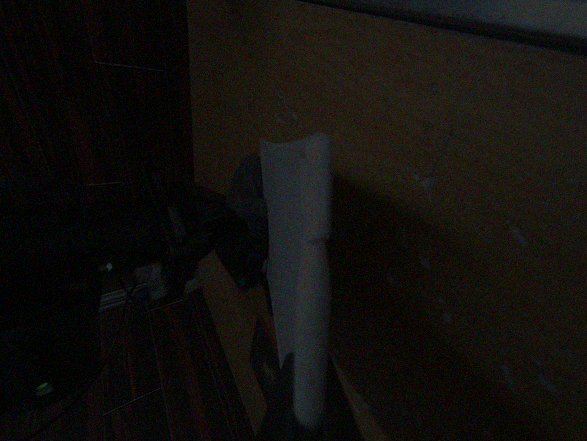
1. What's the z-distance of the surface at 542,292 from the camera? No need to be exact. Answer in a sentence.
The estimated depth of the surface at 542,292 from the camera is 95 millimetres.
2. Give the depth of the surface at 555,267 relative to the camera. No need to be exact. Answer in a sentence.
The surface at 555,267 has a depth from the camera of 91 millimetres.
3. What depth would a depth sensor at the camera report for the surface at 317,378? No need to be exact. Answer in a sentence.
The distance from the camera to the surface at 317,378 is 61 millimetres.
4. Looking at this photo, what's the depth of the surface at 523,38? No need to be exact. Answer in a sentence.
Judging by eye, the surface at 523,38 is 90 millimetres from the camera.
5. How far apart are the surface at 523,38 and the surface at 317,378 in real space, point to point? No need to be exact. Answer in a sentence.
The real-world distance between the surface at 523,38 and the surface at 317,378 is approximately 132 millimetres.
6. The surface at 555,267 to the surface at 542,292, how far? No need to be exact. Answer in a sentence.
The distance of the surface at 555,267 from the surface at 542,292 is about 11 millimetres.
